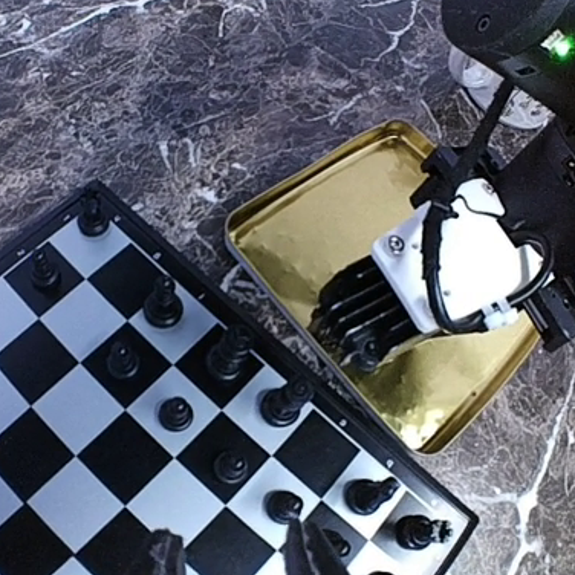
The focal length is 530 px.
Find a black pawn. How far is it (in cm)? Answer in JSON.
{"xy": [164, 306], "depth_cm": 25.3}
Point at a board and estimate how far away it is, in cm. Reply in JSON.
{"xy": [8, 473], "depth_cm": 21.1}
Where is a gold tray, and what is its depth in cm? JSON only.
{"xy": [317, 222], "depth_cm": 31.5}
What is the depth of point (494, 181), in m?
0.204
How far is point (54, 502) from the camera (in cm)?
20.9
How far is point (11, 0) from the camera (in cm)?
39.0
